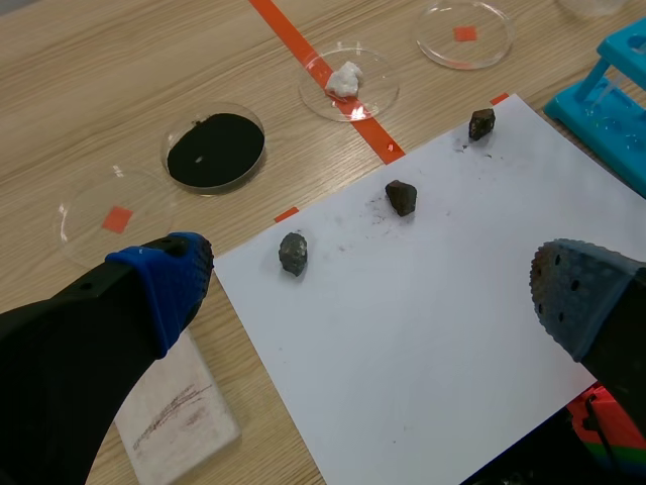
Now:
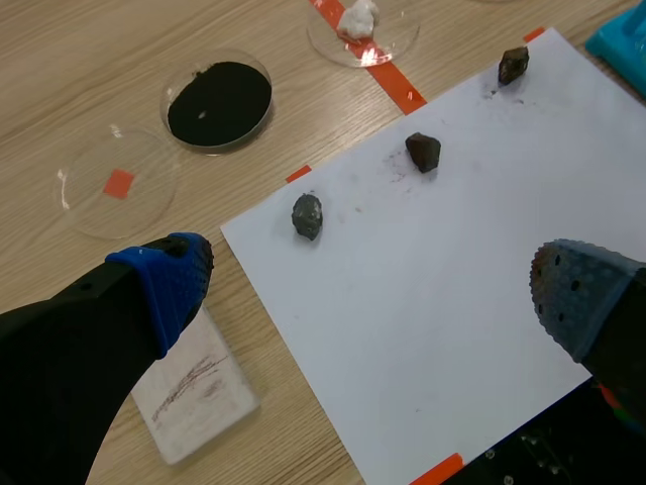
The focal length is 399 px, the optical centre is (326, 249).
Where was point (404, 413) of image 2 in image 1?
[381, 444]
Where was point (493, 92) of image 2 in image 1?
[464, 146]
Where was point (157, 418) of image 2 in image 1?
[138, 447]
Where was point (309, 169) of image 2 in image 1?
[296, 210]
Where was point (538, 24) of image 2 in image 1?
[503, 90]
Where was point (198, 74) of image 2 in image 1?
[197, 123]
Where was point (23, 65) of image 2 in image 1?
[36, 110]
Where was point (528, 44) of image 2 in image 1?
[494, 107]
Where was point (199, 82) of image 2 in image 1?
[197, 130]
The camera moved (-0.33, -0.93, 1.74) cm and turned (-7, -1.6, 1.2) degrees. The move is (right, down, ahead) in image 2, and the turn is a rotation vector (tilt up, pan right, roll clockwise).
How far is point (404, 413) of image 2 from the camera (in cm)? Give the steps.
In image 1: (381, 444)
Lens distortion: small
Without the rotation = (381, 444) rotated by (7, 1.6, -1.2) degrees = (393, 386)
Shift in y = 386 - 413 = -27 px
Pixels from centre = 386 - 249 = 137 px
Depth = (focal length × move down - pixels from centre × move ahead) / shift = (399 × (-0.93) - 137 × 1.74) / (-27) = (-371.07 - 238.38) / (-27) = -609.45 / (-27) = 22.6 cm
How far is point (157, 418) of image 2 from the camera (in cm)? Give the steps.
In image 1: (138, 447)
Lens distortion: small
Without the rotation = (138, 447) rotated by (7, 1.6, -1.2) degrees = (164, 391)
Shift in y = 391 - 418 = -27 px
Pixels from centre = 391 - 249 = 142 px
Depth = (focal length × move down - pixels from centre × move ahead) / shift = (399 × (-0.93) - 142 × 1.74) / (-27) = (-371.07 - 247.08) / (-27) = -618.15 / (-27) = 22.9 cm
